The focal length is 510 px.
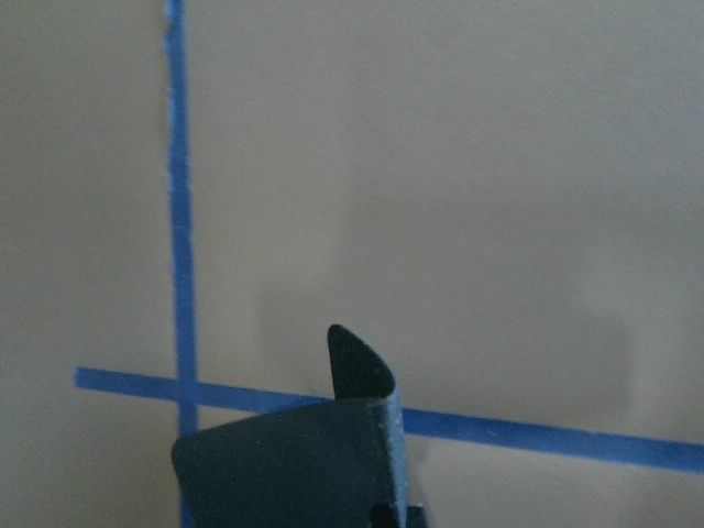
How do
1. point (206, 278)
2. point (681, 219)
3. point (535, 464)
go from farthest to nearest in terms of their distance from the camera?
point (206, 278) → point (535, 464) → point (681, 219)

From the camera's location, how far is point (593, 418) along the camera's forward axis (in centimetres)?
17.6

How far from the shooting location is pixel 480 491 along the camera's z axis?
19.0 cm

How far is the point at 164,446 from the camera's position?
0.23 meters

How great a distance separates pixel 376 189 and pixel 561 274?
71 mm

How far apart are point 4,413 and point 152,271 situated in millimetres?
117

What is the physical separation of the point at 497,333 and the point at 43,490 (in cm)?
23.3

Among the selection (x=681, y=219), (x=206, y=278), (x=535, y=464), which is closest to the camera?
(x=681, y=219)

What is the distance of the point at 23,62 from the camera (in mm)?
223

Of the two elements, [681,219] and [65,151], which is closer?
[681,219]

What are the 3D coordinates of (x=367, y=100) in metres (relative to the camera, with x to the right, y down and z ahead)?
(0.005, -0.059, 0.185)

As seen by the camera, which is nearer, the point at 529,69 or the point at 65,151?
the point at 529,69

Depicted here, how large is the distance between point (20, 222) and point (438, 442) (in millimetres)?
210

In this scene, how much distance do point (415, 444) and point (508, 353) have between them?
51mm

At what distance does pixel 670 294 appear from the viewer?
0.545 feet

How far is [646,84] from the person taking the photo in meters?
0.16

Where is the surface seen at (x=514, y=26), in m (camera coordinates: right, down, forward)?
(0.054, -0.078, 0.169)

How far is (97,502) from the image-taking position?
242 millimetres

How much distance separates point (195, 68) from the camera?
20.2cm

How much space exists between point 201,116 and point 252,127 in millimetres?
23

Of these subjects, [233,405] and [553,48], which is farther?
[233,405]

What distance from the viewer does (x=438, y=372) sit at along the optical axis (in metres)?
0.19

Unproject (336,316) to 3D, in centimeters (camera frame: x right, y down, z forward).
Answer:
(-0.7, 2.1, 19.7)
